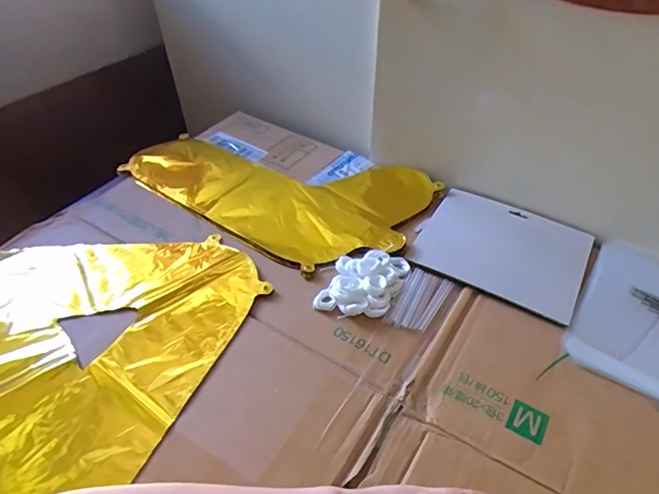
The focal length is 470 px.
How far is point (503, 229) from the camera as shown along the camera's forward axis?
2.005 ft

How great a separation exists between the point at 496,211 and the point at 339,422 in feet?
1.20

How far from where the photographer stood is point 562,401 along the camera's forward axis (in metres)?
0.42

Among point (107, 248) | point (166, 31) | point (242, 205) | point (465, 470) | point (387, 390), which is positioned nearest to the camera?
point (465, 470)

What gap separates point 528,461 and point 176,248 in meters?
0.43

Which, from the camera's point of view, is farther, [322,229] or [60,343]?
[322,229]

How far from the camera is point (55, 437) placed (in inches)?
15.87

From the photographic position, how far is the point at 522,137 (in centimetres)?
63.2

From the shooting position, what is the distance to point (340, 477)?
0.37 m

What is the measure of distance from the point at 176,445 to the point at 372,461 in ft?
0.55

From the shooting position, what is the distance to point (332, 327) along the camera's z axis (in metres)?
0.48

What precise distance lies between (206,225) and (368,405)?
30.6cm

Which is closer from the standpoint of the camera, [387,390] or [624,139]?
[387,390]

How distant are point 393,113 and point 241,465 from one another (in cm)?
47.6

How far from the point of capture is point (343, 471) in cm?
37.8

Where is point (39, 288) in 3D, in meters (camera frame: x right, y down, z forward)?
(-0.310, 0.047, 0.520)

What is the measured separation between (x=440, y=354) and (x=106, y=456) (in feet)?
1.03

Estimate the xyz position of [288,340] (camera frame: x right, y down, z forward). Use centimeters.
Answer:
(-4.1, 9.6, 47.1)

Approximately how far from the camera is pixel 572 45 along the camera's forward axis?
1.931 feet

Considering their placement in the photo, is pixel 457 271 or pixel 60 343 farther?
pixel 457 271

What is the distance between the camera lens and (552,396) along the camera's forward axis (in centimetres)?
42.3

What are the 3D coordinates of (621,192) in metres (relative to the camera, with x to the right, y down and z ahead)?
(0.396, -0.073, 0.613)

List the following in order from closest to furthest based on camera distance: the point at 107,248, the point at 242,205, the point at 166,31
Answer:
the point at 107,248
the point at 242,205
the point at 166,31
